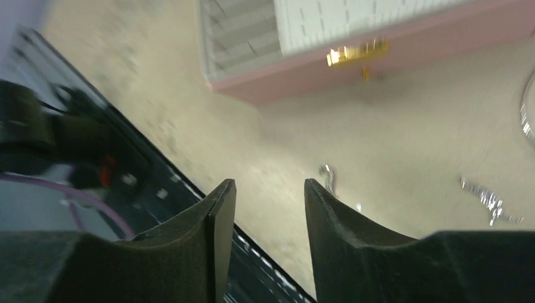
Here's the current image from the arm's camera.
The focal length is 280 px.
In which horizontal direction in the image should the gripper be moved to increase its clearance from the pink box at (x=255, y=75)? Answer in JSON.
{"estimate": "right"}
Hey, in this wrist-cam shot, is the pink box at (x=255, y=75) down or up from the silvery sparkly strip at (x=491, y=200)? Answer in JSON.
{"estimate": "up"}
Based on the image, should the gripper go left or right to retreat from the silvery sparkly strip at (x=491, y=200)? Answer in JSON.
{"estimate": "left"}
